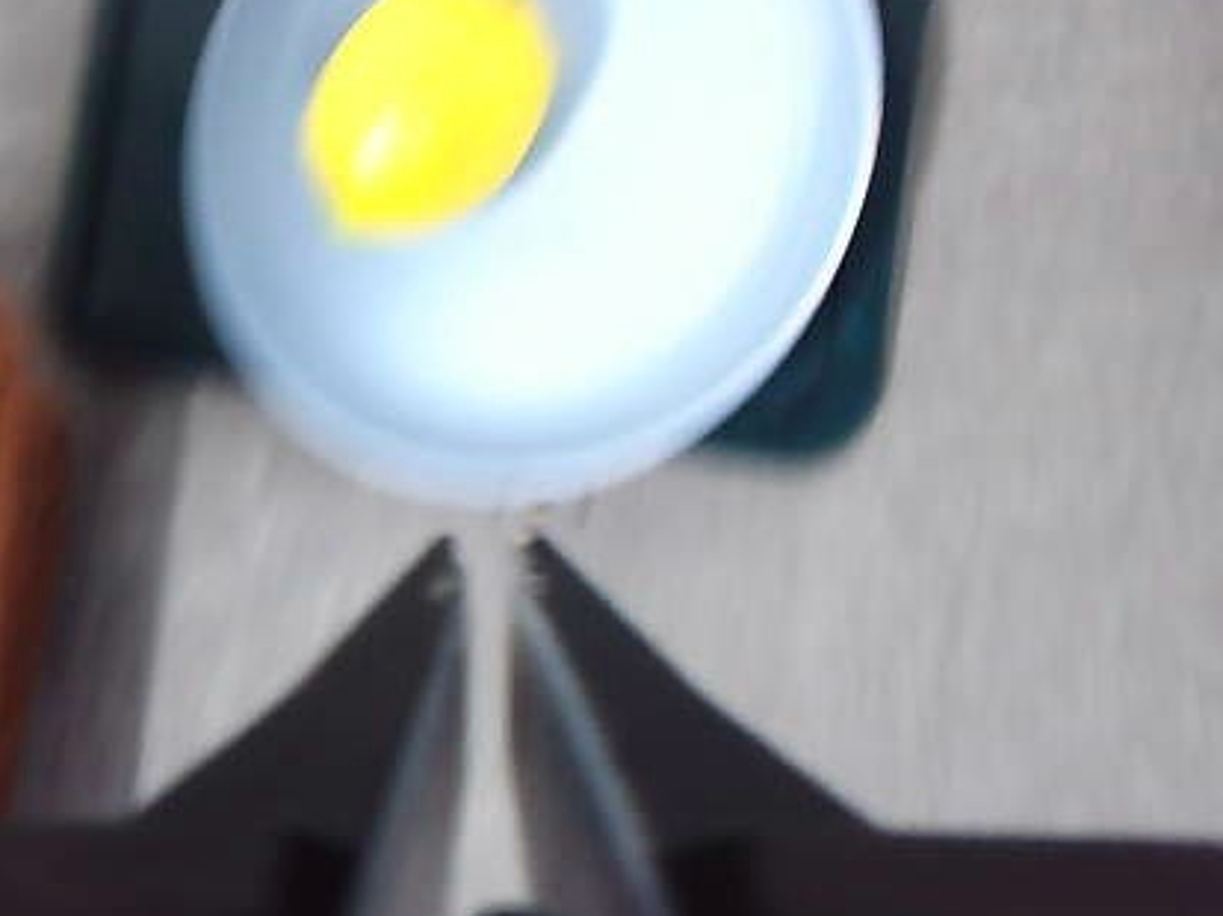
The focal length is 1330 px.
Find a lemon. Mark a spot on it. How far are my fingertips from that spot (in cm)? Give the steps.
Where the fingertips would meet: pixel (489, 568), depth ~ 13.4 cm
Lemon: pixel (429, 96), depth ~ 33.0 cm
Forward = object depth - fingertip depth = 33.0 - 13.4 = 19.6 cm
Right of the fingertips ~ -1.5 cm
Down from the fingertips ~ -8.0 cm
Distance = sqrt(forward**2 + right**2 + down**2) = sqrt(19.6**2 + (-1.5)**2 + (-8.0)**2) = 21.2 cm
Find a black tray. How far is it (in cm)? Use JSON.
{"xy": [128, 314], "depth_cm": 42.6}
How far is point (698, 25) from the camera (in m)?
0.353
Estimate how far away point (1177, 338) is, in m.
0.311
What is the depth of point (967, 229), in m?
0.333
